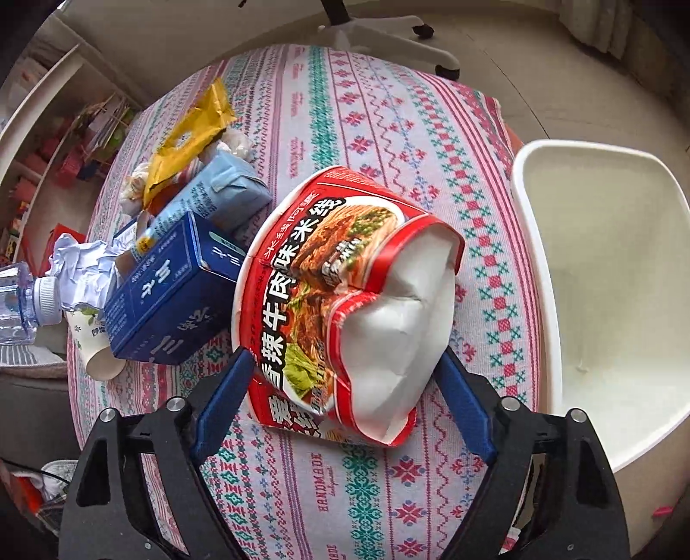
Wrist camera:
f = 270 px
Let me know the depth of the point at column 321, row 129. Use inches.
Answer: About 7.0 in.
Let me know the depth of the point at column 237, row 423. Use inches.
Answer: About 5.5 in.
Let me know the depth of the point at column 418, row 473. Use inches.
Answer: About 4.2 in.
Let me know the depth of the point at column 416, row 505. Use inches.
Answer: About 3.9 in.
